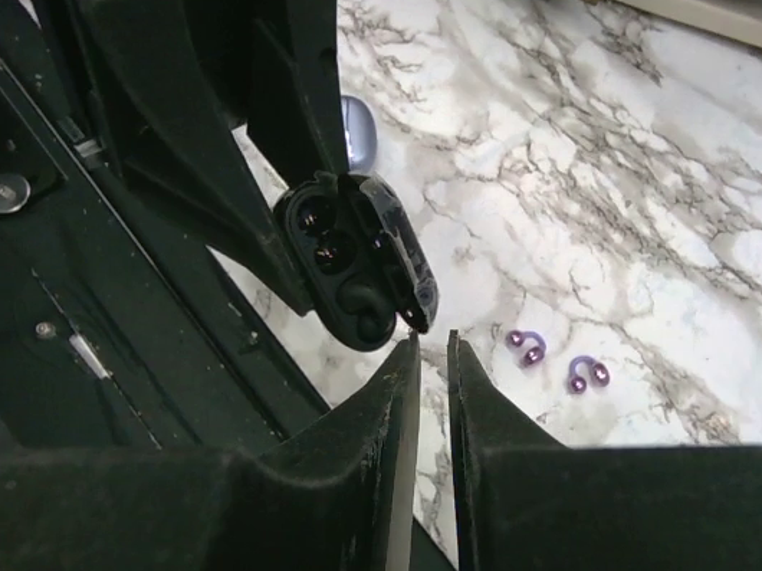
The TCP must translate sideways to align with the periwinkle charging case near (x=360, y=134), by 62 millimetres to the left.
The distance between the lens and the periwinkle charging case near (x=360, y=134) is 407 millimetres.
